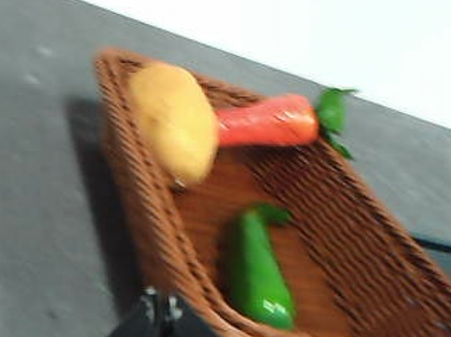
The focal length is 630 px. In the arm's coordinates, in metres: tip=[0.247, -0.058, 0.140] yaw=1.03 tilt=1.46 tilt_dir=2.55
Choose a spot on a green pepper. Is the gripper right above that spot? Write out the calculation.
Green pepper: pixel (258, 270)
Where the gripper would land: below the image
Gap right in the image ≈ 0.090 m
Gap up in the image ≈ 0.171 m
Image right, in the arm's axes = (cos(yaw), sin(yaw)) = (cos(1.03), sin(1.03)) = (0.515, 0.857)
Image up, in the arm's axes = (-sin(yaw), cos(yaw)) = (-0.857, 0.515)
Move = gap right × image right + gap up × image up = 0.090 × (0.515, 0.857) + 0.171 × (-0.857, 0.515) = (-0.100, 0.165) m
Target = tip + move = (0.247, -0.058) + (-0.100, 0.165) = (0.147, 0.107) m
Length of the move = √((-0.100)² + 0.165²) = 0.193 m
Lined up (within 0.02 m)? 0.193 ≥ 0.02, so no
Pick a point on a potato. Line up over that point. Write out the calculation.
Potato: pixel (177, 122)
Where the gripper would land: below the image
Gap right in the image ≈ 0.034 m
Gap up in the image ≈ 0.263 m
Image right, in the arm's axes = (cos(yaw), sin(yaw)) = (cos(1.03), sin(1.03)) = (0.515, 0.857)
Image up, in the arm's axes = (-sin(yaw), cos(yaw)) = (-0.857, 0.515)
Move = gap right × image right + gap up × image up = 0.034 × (0.515, 0.857) + 0.263 × (-0.857, 0.515) = (-0.208, 0.165) m
Target = tip + move = (0.247, -0.058) + (-0.208, 0.165) = (0.039, 0.107) m
Length of the move = √((-0.208)² + 0.165²) = 0.265 m
Lined up to begin with (within 0.02 m)? 0.265 ≥ 0.02, so no
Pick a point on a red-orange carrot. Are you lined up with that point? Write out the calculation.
Red-orange carrot: pixel (265, 122)
Where the gripper would land: below the image
Gap right in the image ≈ 0.108 m
Gap up in the image ≈ 0.339 m
Image right, in the arm's axes = (cos(yaw), sin(yaw)) = (cos(1.03), sin(1.03)) = (0.515, 0.857)
Image up, in the arm's axes = (-sin(yaw), cos(yaw)) = (-0.857, 0.515)
Move = gap right × image right + gap up × image up = 0.108 × (0.515, 0.857) + 0.339 × (-0.857, 0.515) = (-0.235, 0.267) m
Target = tip + move = (0.247, -0.058) + (-0.235, 0.267) = (0.012, 0.209) m
Length of the move = √((-0.235)² + 0.267²) = 0.356 m
Lined up (within 0.02 m)? 0.356 ≥ 0.02, so no
